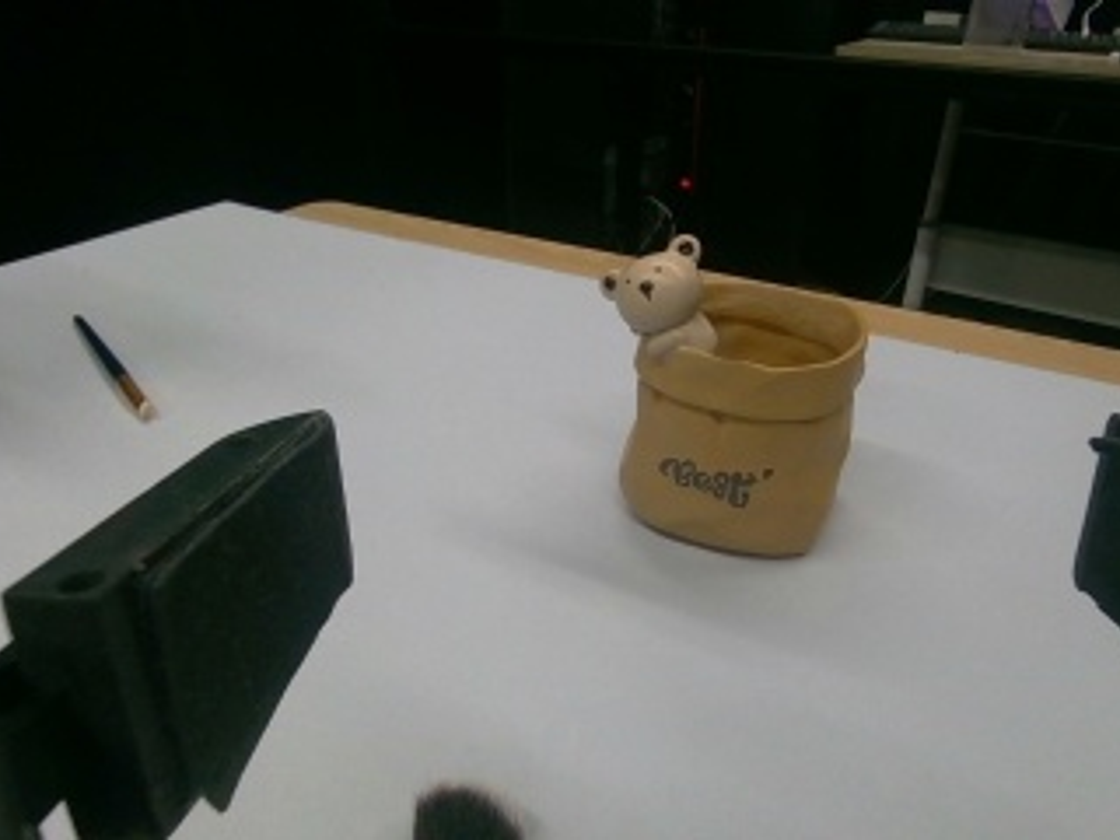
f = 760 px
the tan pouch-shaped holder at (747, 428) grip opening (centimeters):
7.1
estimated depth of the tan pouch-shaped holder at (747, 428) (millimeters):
240
